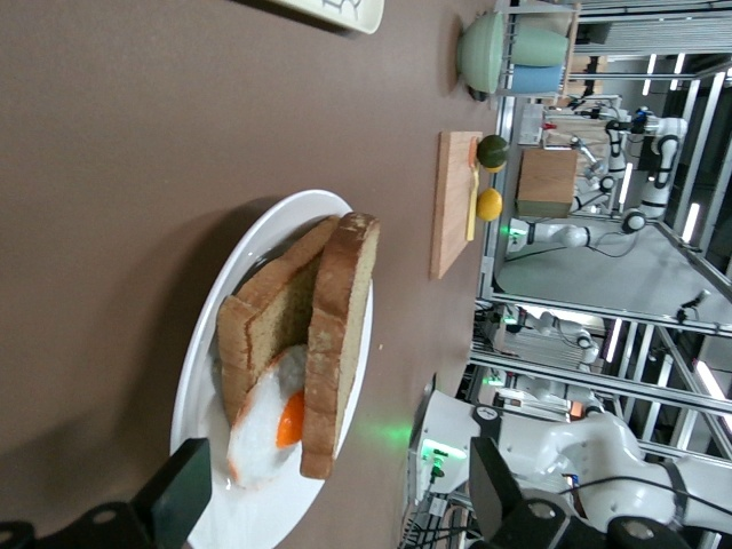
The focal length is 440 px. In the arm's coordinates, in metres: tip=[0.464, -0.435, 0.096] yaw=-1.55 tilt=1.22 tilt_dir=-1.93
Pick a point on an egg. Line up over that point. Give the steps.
Egg: at (269, 430)
Spot straight below the gripper: (139, 387)
Error right in the image ≈ 0.041 m
Error up in the image ≈ -0.052 m
Image right, in the arm's axes = (cos(yaw), sin(yaw)) = (cos(-1.55), sin(-1.55)) = (0.021, -1.000)
Image up, in the arm's axes = (-sin(yaw), cos(yaw)) = (1.000, 0.021)
Move = error right × image right + error up × image up = 0.041 × (0.021, -1.000) + (-0.052) × (1.000, 0.021) = (-0.051, -0.042) m
Target = tip + move = (0.464, -0.435) + (-0.051, -0.042) = (0.413, -0.477) m
Distance to move = √((-0.051)² + (-0.042)²) = 0.066 m
Already lined up (within 0.02 m)? 0.066 ≥ 0.02, so no
